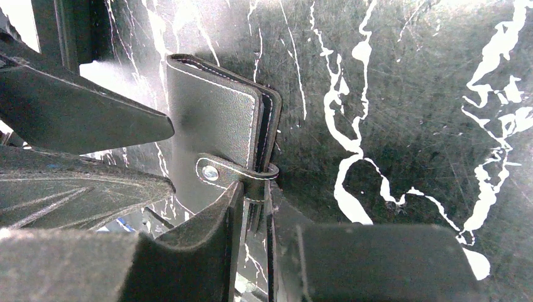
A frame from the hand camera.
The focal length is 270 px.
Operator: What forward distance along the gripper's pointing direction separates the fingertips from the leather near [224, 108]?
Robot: about 0.024 m
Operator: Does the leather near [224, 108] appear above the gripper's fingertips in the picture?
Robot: yes
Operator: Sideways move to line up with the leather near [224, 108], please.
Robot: left 0.013 m
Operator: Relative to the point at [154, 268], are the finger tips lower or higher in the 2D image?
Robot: higher
